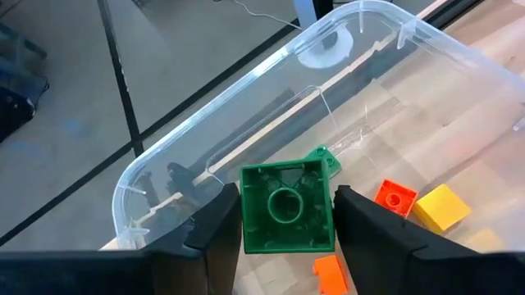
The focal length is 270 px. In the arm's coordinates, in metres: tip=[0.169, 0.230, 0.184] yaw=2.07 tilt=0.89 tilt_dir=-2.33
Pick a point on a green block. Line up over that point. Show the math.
Green block: at (286, 207)
Where the gripper would land: (289, 196)
Offset right in the picture ≈ 0.001 m
Offset up in the picture ≈ -0.007 m
Picture right, in the arm's axes = (cos(yaw), sin(yaw)) = (cos(2.07), sin(2.07)) = (-0.479, 0.878)
Picture up, in the arm's axes = (-sin(yaw), cos(yaw)) = (-0.878, -0.479)
Move = offset right · picture right + offset up · picture up = 0.001 · (-0.479, 0.878) + (-0.007) · (-0.878, -0.479) = (0.006, 0.004) m
Goal = tip + move = (0.169, 0.230) + (0.006, 0.004) = (0.175, 0.234) m
Distance to move = √(0.006² + 0.004²) = 0.007 m
Lined up before moving (within 0.02 m)? 0.007 < 0.02, so yes
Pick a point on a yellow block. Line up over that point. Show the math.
Yellow block: at (440, 206)
Where the gripper would land: (289, 196)
Offset right in the picture ≈ 0.089 m
Offset up in the picture ≈ 0.028 m (as if seen from straight overhead; perspective puts the point's pixel below the landing spot)
Picture right, in the arm's axes = (cos(yaw), sin(yaw)) = (cos(2.07), sin(2.07)) = (-0.479, 0.878)
Picture up, in the arm's axes = (-sin(yaw), cos(yaw)) = (-0.878, -0.479)
Move = offset right · picture right + offset up · picture up = 0.089 · (-0.479, 0.878) + 0.028 · (-0.878, -0.479) = (-0.067, 0.065) m
Goal = tip + move = (0.169, 0.230) + (-0.067, 0.065) = (0.102, 0.295) m
Distance to move = √((-0.067)² + 0.065²) = 0.093 m
Lined up before moving (within 0.02 m)? 0.093 ≥ 0.02, so no
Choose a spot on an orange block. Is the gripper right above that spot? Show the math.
Orange block: at (394, 197)
Where the gripper would land: (289, 196)
Offset right in the picture ≈ 0.056 m
Offset up in the picture ≈ 0.041 m
Picture right, in the arm's axes = (cos(yaw), sin(yaw)) = (cos(2.07), sin(2.07)) = (-0.479, 0.878)
Picture up, in the arm's axes = (-sin(yaw), cos(yaw)) = (-0.878, -0.479)
Move = offset right · picture right + offset up · picture up = 0.056 · (-0.479, 0.878) + 0.041 · (-0.878, -0.479) = (-0.063, 0.030) m
Goal = tip + move = (0.169, 0.230) + (-0.063, 0.030) = (0.106, 0.260) m
Distance to move = √((-0.063)² + 0.030²) = 0.070 m
Lined up (within 0.02 m)? 0.070 ≥ 0.02, so no
